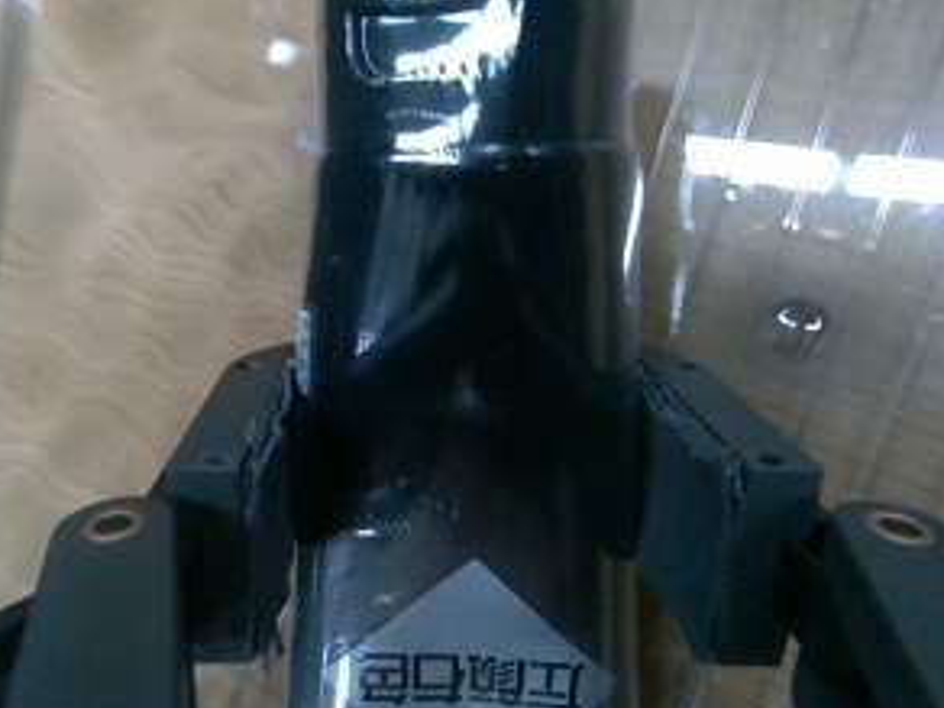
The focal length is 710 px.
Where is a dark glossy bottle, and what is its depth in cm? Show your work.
Position in the image: (467, 496)
Edge pixels: (298, 355), (631, 363)
Span in the image = sqrt((631 - 298)**2 + (363 - 355)**2) = 333 px
Physical span ~ 3.7 cm
Distance = focal length * physical span / span in the image = 710 * 3.7 / 333 = 7.9 cm
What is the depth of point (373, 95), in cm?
7.1
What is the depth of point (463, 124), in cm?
6.9
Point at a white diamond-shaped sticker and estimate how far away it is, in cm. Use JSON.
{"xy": [467, 674], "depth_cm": 7.8}
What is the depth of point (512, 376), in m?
0.073
